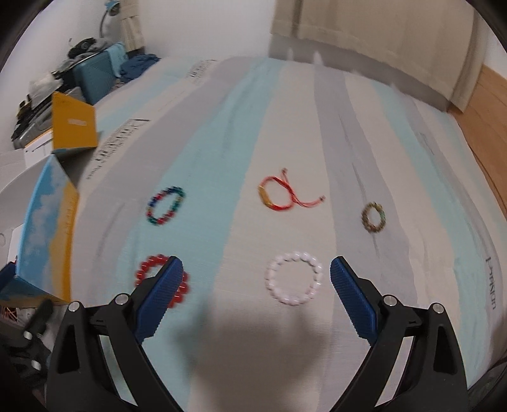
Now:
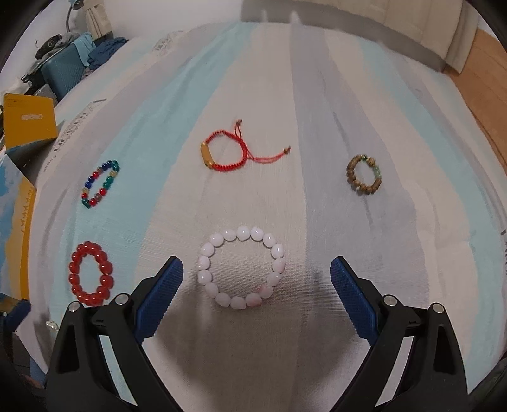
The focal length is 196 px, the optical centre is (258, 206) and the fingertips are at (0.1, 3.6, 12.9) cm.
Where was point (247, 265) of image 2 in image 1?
[299, 277]
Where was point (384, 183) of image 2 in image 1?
[387, 224]
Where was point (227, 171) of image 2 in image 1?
[281, 211]
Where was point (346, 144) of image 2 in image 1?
[361, 192]
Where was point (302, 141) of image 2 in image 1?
[331, 189]
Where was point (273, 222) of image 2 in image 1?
[315, 249]
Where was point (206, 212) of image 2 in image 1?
[269, 239]
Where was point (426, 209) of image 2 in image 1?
[417, 243]
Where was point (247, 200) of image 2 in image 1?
[297, 233]
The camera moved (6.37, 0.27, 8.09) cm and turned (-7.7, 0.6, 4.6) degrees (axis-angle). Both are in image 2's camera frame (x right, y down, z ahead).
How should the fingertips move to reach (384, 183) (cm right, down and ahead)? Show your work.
In image 1: (387, 224)
Lens distortion: too large to triangulate
Depth by eye ≈ 20.5 cm
Right of the camera ≈ 15.6 cm
Down from the camera ≈ -2.8 cm
Offset = (right, down, depth) − fingertips = (15.6, -2.8, 20.5) − (0.1, 3.6, 12.9) = (15.5, -6.4, 7.6) cm
Would closing now pinch that exact spot? no
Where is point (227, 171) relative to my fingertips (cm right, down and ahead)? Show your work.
In image 1: (281, 211)
Lens distortion: small
With the camera's turn undone = (281, 211) rotated by (7.7, -0.6, -4.6) degrees = (278, 183)
Shift in x = 278 − 227 = 51 px
Pixels from centre = 278 − 258 = 20 px
Depth = (focal length × move right − pixels from centre × move ahead) / shift = (196 × 6.37 − 20 × 8.09) / 51 = (1248.52 − 161.8) / 51 = 1086.72 / 51 = 21.3 cm
Right of the camera = (x − centre x) × depth / focal length = (227 − 258) × 21.3 / 196 = -3.4 cm
Down from the camera = (y − centre y) × depth / focal length = (171 − 206) × 21.3 / 196 = -3.8 cm
Offset = (right, down, depth) − fingertips = (-3.4, -3.8, 21.3) − (0.1, 3.6, 12.9) = (-3.5, -7.4, 8.4) cm
Would closing now pinch that exact spot? no
